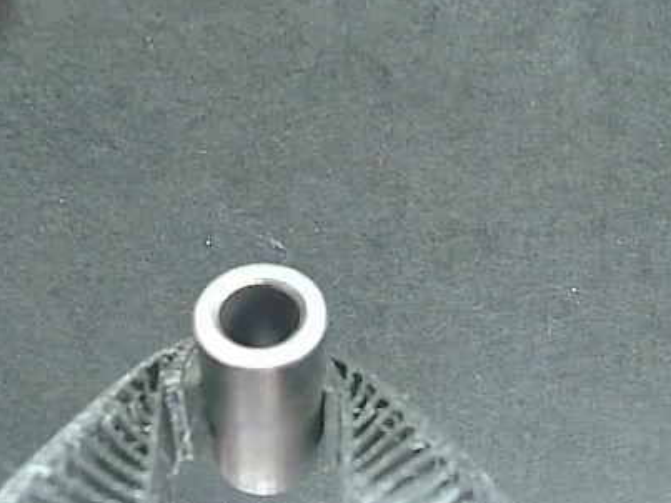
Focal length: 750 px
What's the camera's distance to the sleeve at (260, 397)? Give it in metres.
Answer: 0.110
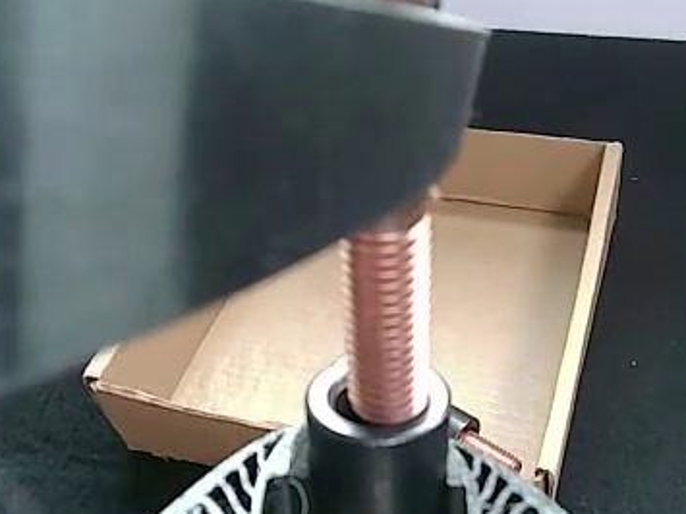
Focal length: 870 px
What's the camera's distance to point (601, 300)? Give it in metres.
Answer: 0.338
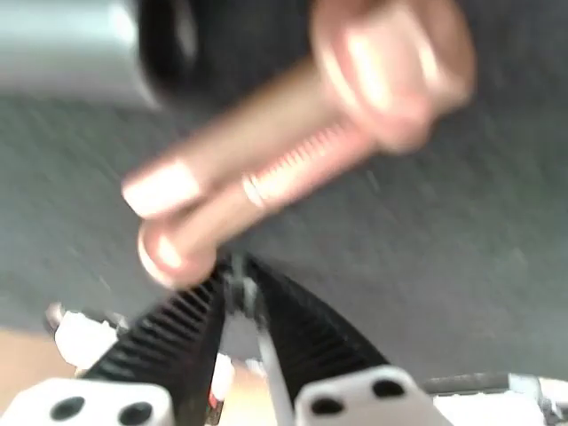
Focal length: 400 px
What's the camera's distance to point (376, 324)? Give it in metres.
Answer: 0.146
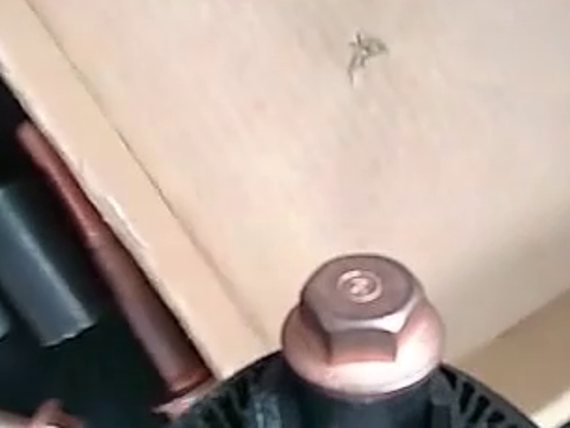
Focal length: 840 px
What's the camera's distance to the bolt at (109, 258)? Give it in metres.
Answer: 0.197
